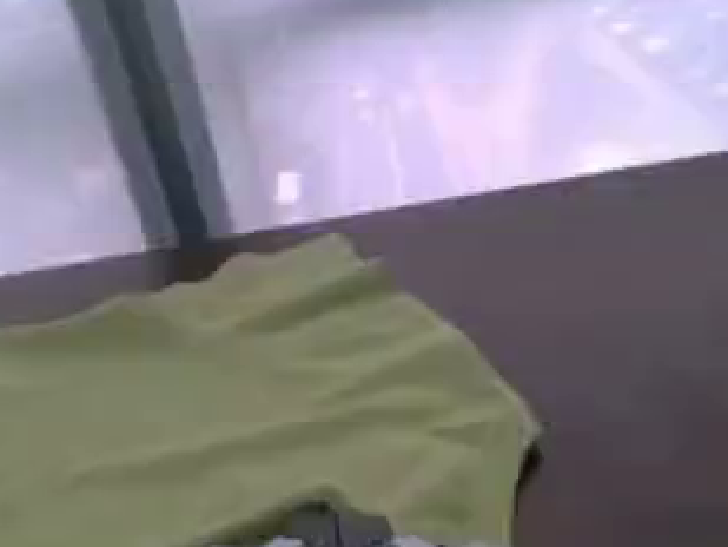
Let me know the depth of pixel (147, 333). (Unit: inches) The camera is 20.4 inches from pixel (147, 333).
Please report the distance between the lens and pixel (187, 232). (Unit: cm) That's 83.6 centimetres.
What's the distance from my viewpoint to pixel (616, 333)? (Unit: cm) Its depth is about 43.6 centimetres.
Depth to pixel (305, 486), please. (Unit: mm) Estimated at 364 millimetres.
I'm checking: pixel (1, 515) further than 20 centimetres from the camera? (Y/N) Y.
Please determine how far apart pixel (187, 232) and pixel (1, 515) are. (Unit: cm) Somewhere around 48.7 centimetres.
